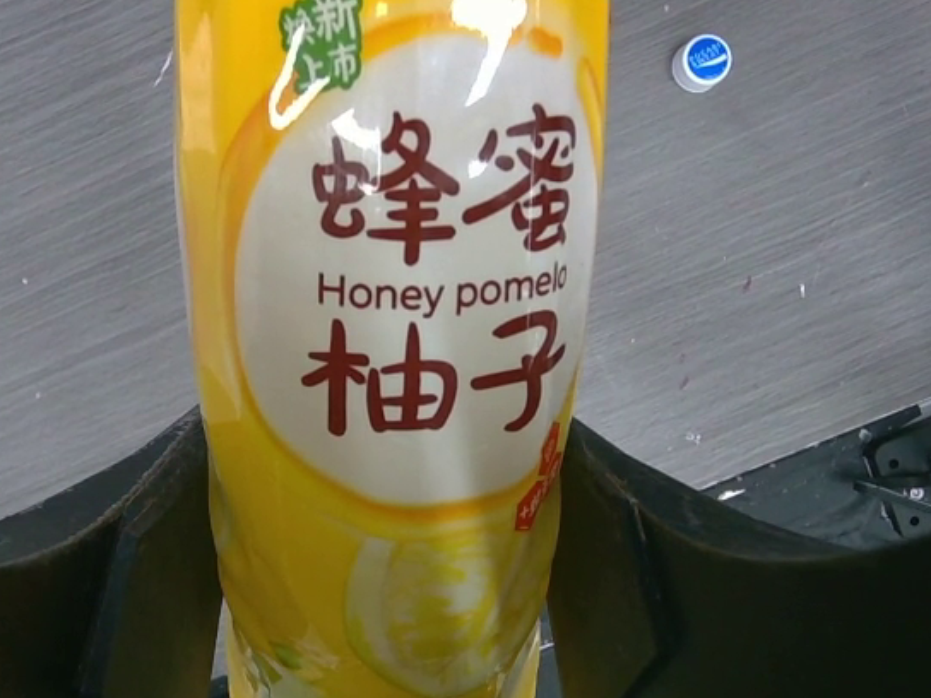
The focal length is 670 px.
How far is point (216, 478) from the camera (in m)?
0.10
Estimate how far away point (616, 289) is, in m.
0.42
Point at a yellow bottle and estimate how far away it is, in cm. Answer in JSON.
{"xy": [389, 125], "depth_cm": 7.6}
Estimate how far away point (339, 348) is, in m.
0.08
